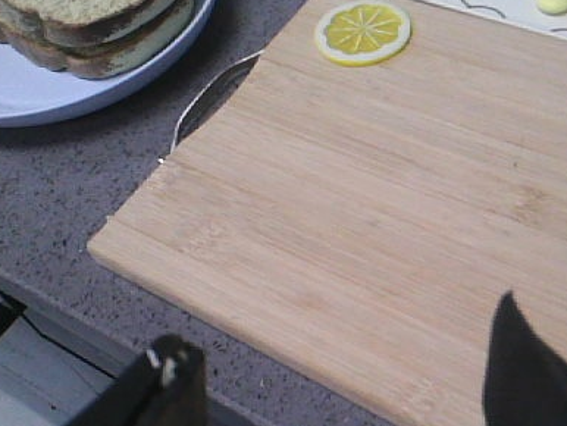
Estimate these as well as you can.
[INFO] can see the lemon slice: yes
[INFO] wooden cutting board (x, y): 520,201
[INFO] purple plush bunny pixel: purple plush bunny not found
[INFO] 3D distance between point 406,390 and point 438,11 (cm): 24.2
